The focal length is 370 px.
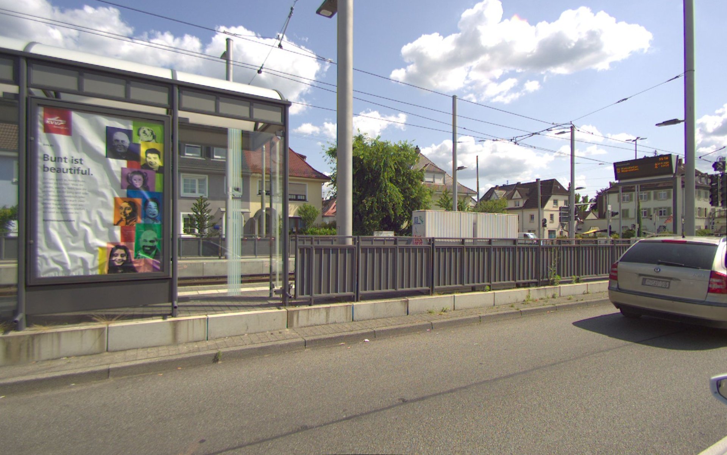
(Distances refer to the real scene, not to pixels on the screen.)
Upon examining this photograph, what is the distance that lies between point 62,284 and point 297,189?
29524 millimetres

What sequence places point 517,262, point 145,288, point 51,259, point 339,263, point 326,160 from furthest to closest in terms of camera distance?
point 326,160, point 517,262, point 339,263, point 145,288, point 51,259

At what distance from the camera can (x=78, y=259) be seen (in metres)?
4.02

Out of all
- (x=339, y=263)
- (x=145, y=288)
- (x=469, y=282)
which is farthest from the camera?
(x=469, y=282)

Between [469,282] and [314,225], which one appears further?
[314,225]

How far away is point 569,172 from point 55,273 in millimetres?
29008

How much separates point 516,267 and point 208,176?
2684 cm

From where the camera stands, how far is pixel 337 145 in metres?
5.68

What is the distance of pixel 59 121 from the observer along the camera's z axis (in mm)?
3936

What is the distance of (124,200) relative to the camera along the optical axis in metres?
4.21

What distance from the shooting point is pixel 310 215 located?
2809 cm

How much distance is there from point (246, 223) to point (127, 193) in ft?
89.3

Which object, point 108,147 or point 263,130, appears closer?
point 108,147

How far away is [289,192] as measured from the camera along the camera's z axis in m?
33.0

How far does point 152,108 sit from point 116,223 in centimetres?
132

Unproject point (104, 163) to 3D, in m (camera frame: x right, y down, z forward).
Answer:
(-2.92, -0.71, 4.15)

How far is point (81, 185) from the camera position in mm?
4038

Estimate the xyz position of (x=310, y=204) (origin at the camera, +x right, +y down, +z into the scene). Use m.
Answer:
(-4.19, -1.82, 28.04)

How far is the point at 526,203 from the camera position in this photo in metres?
79.1

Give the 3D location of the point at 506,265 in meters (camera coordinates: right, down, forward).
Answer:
(2.75, 0.66, 7.34)

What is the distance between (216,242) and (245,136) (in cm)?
938

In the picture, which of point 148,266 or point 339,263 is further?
point 339,263

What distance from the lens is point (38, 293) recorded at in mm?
3821
